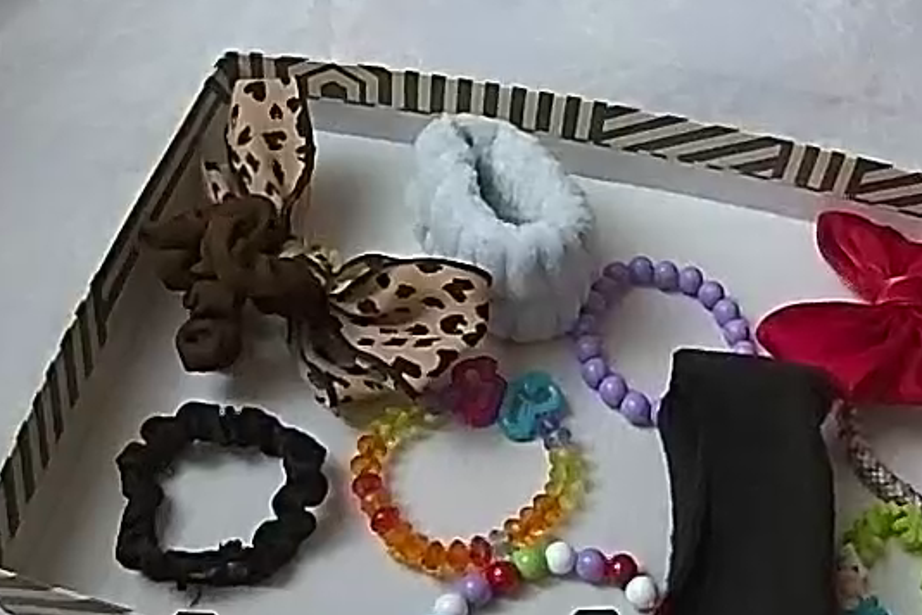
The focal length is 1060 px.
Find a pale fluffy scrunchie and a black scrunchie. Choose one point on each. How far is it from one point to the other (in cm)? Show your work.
Pale fluffy scrunchie: pixel (480, 163), depth ≈ 36.4 cm
Black scrunchie: pixel (230, 429), depth ≈ 32.6 cm
Difference across the image ≈ 12.1 cm
Depth difference = 36.4 − 32.6 = 3.8 cm
Distance = √(difference across the image² + depth difference²) = √(12.1² + 3.8²) = 12.7 cm
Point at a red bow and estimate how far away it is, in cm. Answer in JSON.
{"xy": [883, 342], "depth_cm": 32.3}
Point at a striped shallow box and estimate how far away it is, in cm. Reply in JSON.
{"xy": [605, 125], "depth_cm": 38.6}
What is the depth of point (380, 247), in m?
0.383
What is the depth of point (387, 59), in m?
0.425
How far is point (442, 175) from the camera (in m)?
0.345
